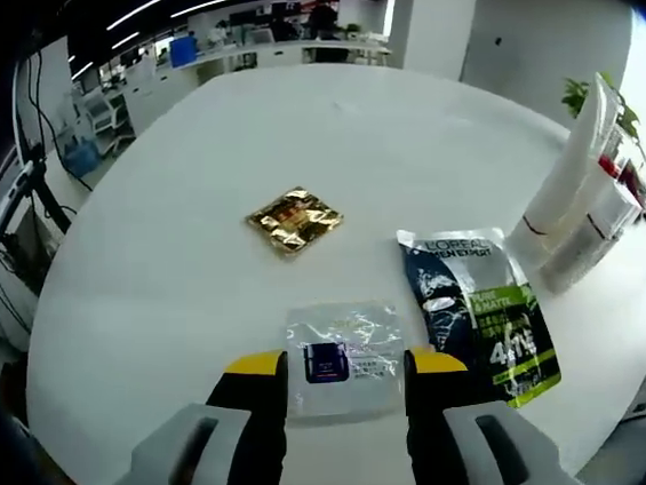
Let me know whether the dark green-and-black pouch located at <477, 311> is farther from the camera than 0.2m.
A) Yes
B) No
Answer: B
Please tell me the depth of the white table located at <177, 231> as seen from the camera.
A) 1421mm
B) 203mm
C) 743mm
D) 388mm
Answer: B
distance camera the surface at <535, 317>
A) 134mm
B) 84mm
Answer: A
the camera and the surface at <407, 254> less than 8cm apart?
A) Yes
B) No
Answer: B
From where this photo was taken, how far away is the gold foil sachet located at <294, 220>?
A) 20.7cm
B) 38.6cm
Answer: A
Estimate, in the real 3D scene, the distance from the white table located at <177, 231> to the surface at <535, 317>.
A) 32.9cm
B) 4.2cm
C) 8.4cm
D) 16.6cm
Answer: A
